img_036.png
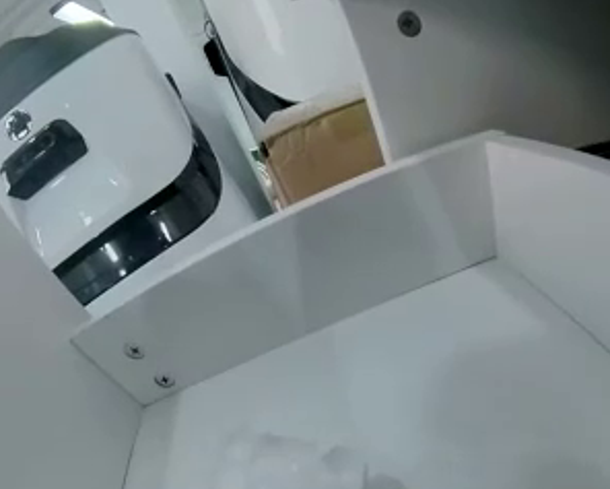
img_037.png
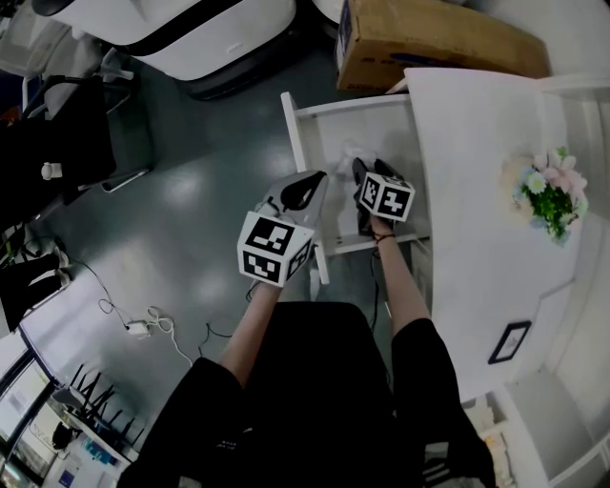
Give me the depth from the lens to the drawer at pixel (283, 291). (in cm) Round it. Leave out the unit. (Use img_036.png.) 18
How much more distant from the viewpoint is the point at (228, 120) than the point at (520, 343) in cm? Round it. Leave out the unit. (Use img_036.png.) 79
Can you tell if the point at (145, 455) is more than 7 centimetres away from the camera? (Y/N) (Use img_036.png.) Y
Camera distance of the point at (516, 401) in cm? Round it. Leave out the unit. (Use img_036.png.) 11
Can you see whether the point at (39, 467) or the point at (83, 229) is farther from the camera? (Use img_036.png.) point at (83, 229)
